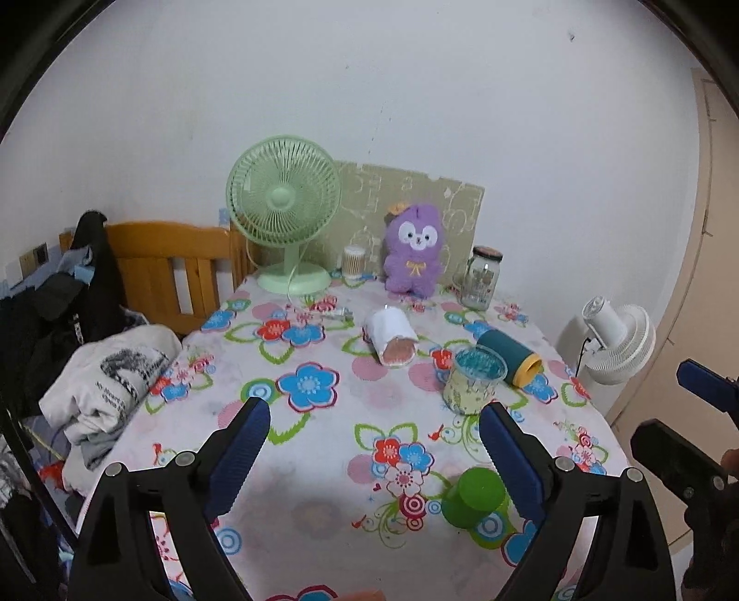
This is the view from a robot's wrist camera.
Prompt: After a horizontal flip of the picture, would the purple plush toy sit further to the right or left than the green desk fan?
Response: Left

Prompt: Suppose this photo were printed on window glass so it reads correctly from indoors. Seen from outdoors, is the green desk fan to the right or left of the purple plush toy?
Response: Right

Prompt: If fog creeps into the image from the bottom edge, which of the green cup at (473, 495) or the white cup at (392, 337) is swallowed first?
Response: The green cup

